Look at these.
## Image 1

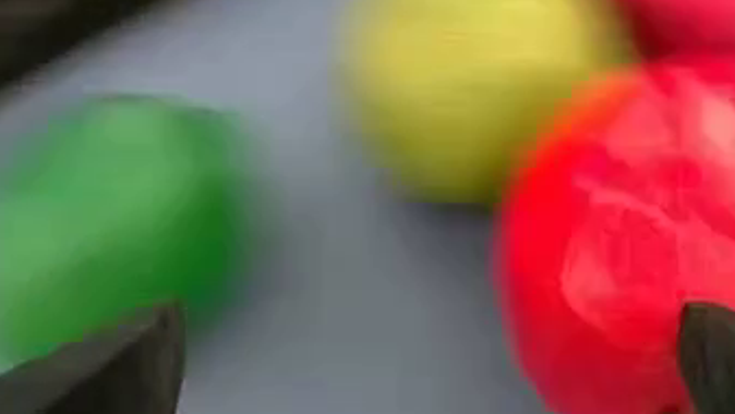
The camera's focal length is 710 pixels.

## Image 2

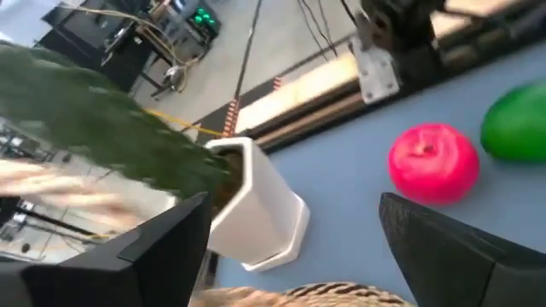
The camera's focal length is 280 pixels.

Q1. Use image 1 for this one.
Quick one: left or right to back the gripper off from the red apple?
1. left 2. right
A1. 1.

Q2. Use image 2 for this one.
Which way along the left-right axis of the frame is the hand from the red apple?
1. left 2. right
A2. 1.

